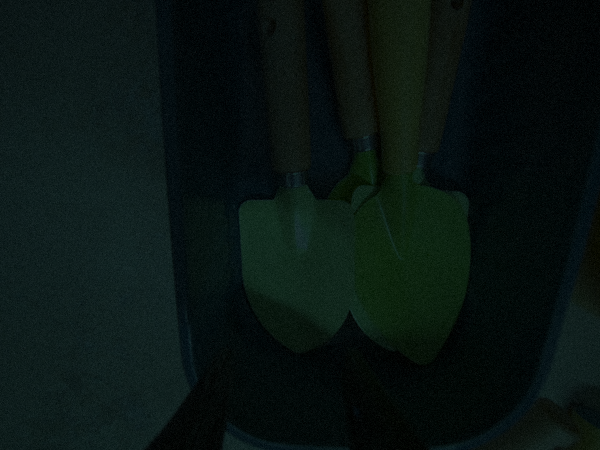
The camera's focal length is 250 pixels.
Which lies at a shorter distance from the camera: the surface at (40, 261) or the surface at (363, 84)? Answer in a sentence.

The surface at (363, 84) is nearer.

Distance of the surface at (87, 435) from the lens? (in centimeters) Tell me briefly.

Roughly 19.7 cm from the viewpoint.

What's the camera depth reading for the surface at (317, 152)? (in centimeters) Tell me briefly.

Somewhere near 15.2 cm.

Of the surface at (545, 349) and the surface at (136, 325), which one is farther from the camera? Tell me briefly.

The surface at (136, 325), I'd say.

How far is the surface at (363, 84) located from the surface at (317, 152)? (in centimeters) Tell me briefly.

Close to 4.4 cm.

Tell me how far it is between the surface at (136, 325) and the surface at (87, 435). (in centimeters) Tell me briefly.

Approximately 10.4 cm.

